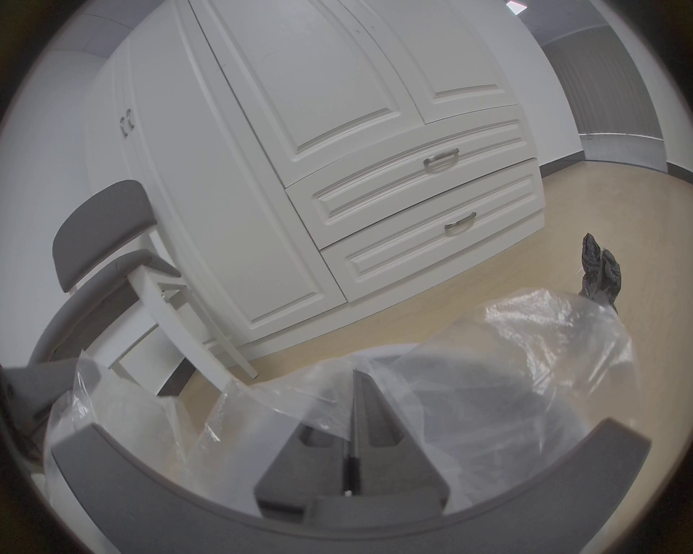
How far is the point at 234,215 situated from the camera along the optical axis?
44.9 centimetres

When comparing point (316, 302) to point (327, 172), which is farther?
point (316, 302)

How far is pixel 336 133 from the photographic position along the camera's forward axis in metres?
0.39

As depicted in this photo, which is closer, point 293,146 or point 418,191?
point 293,146

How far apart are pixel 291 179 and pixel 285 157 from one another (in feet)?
0.19

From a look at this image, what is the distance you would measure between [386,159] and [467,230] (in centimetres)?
30.8

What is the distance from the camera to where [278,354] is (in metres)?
0.63

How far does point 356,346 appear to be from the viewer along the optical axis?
504mm

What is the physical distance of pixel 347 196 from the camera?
0.44 meters

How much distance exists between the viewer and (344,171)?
418 mm

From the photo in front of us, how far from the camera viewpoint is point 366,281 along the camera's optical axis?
0.54 meters

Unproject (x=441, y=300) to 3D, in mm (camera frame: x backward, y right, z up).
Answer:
(-496, 268, -64)

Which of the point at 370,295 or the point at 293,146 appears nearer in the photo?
the point at 293,146

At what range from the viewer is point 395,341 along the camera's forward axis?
46.1 cm

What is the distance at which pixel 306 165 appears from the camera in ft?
1.35

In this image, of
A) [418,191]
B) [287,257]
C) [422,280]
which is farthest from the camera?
[422,280]

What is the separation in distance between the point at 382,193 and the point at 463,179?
0.767ft

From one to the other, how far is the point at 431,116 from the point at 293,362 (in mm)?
813

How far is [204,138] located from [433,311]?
788 mm

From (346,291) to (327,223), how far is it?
205 millimetres

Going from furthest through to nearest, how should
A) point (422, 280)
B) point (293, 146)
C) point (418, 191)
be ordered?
point (422, 280) → point (418, 191) → point (293, 146)

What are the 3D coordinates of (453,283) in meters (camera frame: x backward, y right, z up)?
(-0.529, 0.328, -0.016)

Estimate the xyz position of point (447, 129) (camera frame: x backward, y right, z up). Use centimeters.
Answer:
(-37.2, 26.2, 38.5)
